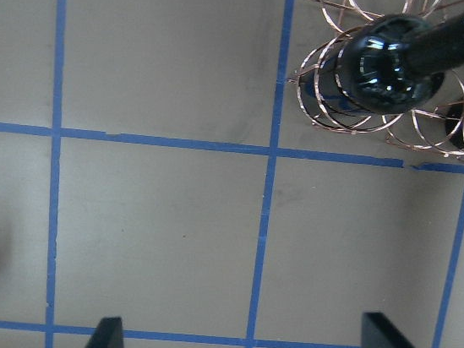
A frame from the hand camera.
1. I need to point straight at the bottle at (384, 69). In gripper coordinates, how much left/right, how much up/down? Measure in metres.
Move 0.107 m right and 0.123 m up.
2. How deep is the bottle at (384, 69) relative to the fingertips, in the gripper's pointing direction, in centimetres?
11.9 cm more.
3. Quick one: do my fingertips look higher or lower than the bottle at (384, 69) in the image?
In the image, the fingertips appear lower than the bottle at (384, 69).
